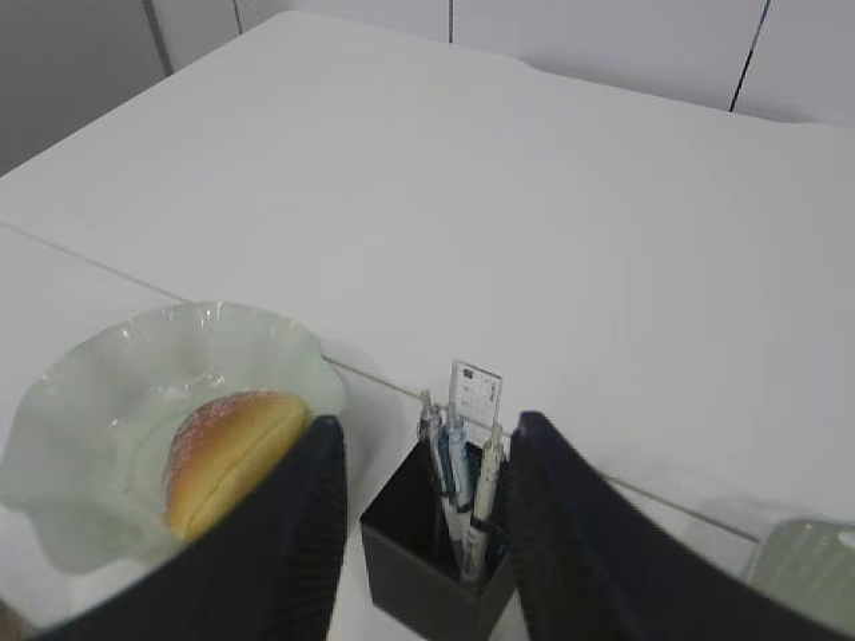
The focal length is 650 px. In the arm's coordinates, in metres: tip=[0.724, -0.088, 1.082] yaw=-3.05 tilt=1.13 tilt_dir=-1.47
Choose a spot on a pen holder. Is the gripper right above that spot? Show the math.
Pen holder: pixel (434, 568)
Spot straight below the gripper: below the image
Offset right in the image ≈ 0.005 m
Offset up in the image ≈ 0.049 m
Image right, in the arm's axes = (cos(yaw), sin(yaw)) = (cos(-3.05), sin(-3.05)) = (-0.996, -0.091)
Image up, in the arm's axes = (-sin(yaw), cos(yaw)) = (0.091, -0.996)
Move = offset right * image right + offset up * image up = 0.005 * (-0.996, -0.091) + 0.049 * (0.091, -0.996) = (-0.001, -0.049) m
Target = tip + move = (0.724, -0.088) + (-0.001, -0.049) = (0.723, -0.137) m
Length of the move = sqrt((-0.001)^2 + (-0.049)^2) = 0.049 m
Lined up (within 0.02 m)? 0.049 >= 0.02, so no
